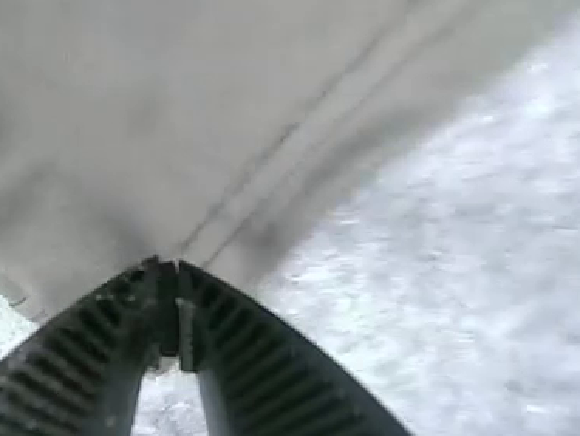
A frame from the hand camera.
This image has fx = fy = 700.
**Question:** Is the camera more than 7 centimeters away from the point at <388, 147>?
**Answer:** yes

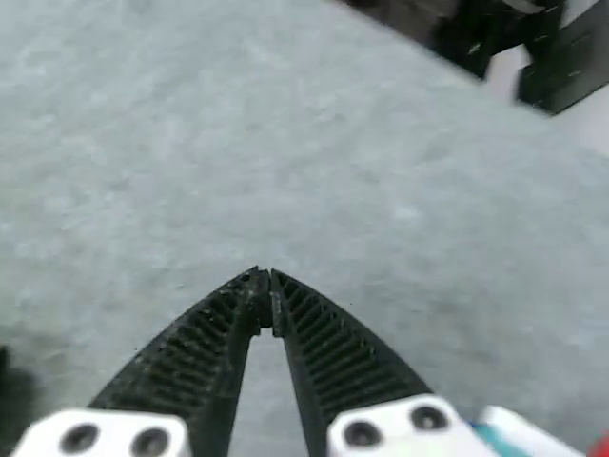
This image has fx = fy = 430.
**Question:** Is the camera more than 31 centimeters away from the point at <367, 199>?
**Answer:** no

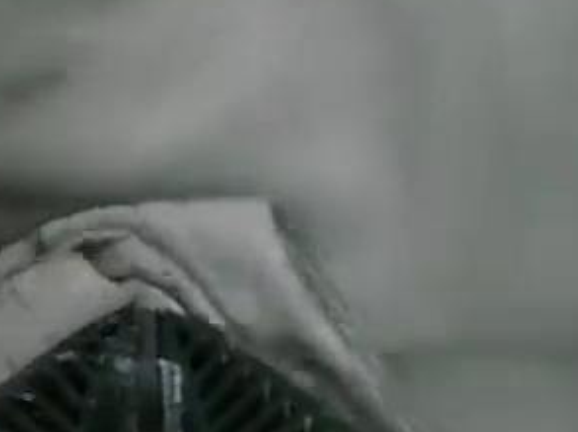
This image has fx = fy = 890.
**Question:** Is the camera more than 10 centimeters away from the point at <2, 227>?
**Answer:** yes

